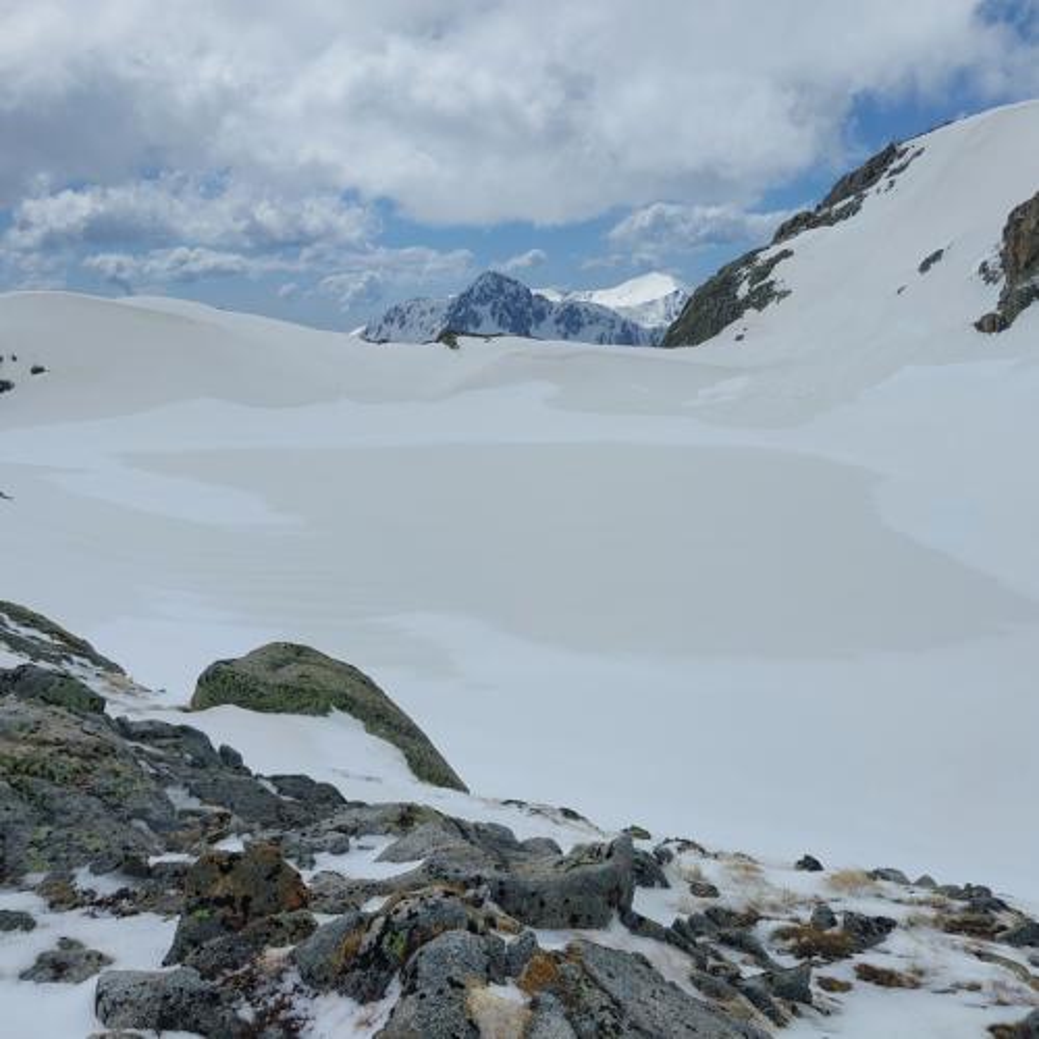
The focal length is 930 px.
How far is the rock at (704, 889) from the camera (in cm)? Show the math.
Edges: (689, 890), (718, 890)
True span ~ 30.6 cm
Span in the image = 718 - 689 = 29 px
Distance = focal length * true span / span in the image = 930 * 30.6 / 29 = 981.3 cm
